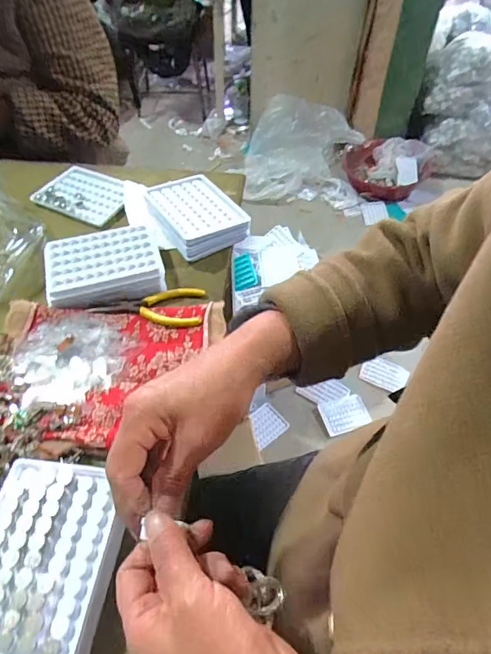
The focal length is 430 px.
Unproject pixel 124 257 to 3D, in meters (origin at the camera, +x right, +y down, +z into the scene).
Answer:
(-0.139, -0.080, 0.493)

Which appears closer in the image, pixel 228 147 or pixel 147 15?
pixel 147 15

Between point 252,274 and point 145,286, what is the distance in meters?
0.565

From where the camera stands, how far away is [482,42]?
1.588 meters

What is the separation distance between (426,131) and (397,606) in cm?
202.1

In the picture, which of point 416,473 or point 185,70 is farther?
point 185,70

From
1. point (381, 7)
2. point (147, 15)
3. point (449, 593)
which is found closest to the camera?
point (449, 593)

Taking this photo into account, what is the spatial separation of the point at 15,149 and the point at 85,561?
2.453ft

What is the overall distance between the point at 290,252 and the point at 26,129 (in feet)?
2.032

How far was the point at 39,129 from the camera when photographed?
75.3 centimetres

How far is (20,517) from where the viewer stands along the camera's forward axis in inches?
12.56

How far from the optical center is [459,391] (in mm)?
194

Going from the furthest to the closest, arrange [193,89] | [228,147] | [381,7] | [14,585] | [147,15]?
[193,89] > [228,147] > [147,15] > [381,7] > [14,585]

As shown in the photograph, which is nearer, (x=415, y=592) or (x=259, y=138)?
(x=415, y=592)

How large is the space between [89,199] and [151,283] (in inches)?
8.33

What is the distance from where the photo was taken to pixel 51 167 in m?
0.648

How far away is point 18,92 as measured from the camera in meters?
0.719

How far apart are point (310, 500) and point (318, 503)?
0.014 metres

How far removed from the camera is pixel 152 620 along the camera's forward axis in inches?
9.30

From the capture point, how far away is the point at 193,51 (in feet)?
7.377

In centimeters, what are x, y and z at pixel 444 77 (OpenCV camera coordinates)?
(77.9, -97.7, 167.9)

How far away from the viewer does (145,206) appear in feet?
1.795

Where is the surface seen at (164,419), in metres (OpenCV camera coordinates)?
(-0.051, 0.058, 0.269)
